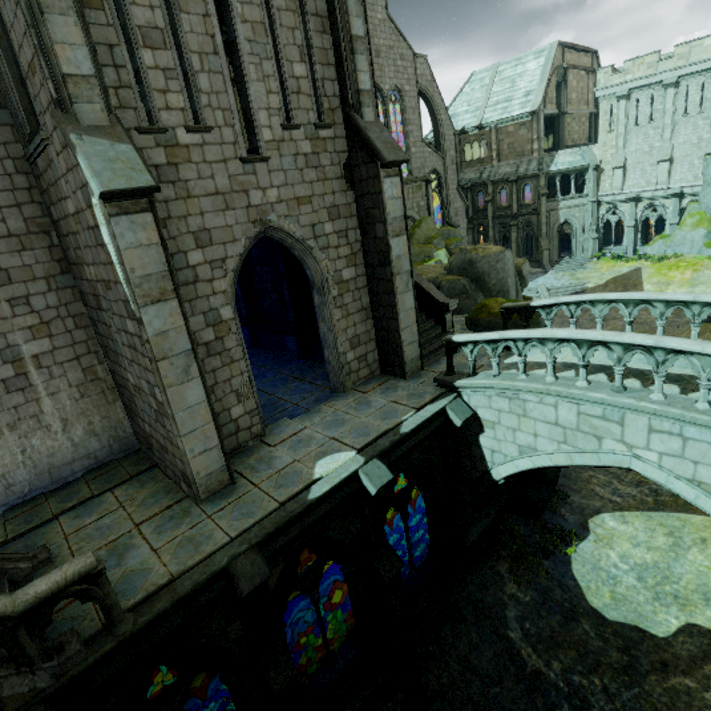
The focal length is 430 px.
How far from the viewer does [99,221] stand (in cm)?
696

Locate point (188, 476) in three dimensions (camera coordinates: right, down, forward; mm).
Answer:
(-3324, 2382, 8420)

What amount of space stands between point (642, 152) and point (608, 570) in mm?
38675

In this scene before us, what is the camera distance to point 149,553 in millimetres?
7649

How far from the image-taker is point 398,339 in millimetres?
12423

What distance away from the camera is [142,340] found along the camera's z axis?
293 inches

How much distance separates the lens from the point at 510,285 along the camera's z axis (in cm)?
1872

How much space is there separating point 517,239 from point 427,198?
12.4m

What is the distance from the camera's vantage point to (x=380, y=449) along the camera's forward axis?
31.4 ft

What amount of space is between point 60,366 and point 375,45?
32.5 meters

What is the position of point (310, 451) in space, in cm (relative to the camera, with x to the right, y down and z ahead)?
(-106, 221, 992)

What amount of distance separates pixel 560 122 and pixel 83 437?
48.7m

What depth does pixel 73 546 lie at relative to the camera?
8.06 meters

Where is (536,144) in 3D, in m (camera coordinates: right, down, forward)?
(17.28, -20.31, 40.55)

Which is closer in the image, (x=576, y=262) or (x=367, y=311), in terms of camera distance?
(x=367, y=311)

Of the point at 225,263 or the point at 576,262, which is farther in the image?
the point at 576,262

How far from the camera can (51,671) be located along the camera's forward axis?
225 inches

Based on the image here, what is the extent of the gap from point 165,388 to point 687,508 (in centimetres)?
1613

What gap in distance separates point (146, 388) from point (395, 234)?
7240 millimetres

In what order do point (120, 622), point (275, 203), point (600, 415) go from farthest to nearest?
point (275, 203) → point (600, 415) → point (120, 622)

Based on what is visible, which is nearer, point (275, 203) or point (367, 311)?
point (275, 203)

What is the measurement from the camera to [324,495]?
8531 mm

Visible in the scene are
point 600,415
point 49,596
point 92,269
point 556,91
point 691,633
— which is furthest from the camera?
point 556,91
